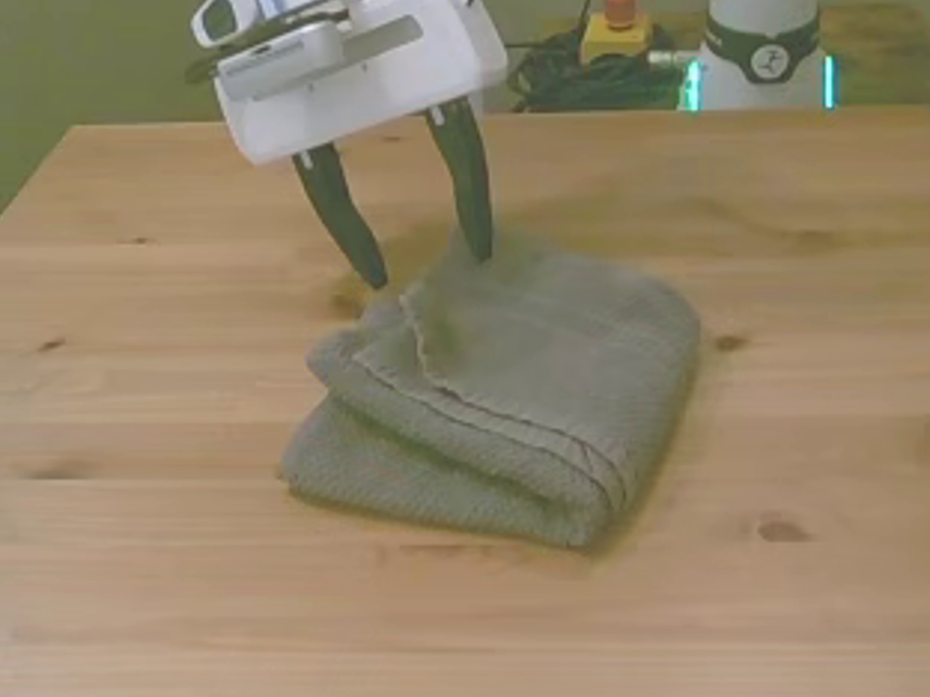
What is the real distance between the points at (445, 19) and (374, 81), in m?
0.067
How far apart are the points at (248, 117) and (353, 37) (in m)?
0.103
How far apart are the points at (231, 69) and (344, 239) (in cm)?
12.9
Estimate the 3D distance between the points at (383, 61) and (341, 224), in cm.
12.2
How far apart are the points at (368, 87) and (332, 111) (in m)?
0.033
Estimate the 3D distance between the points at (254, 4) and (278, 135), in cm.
9.2
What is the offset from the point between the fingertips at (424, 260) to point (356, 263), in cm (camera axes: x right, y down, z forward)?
-4.6, 0.2, 1.1
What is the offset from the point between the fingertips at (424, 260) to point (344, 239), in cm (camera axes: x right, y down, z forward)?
-5.3, -1.3, 0.9
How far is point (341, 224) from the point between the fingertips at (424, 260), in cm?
6.0
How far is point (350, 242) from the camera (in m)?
0.761
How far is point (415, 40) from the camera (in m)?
0.683
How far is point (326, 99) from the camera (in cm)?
72.4
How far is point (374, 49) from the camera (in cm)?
69.8
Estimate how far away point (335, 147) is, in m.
0.763
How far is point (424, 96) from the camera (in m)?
0.693
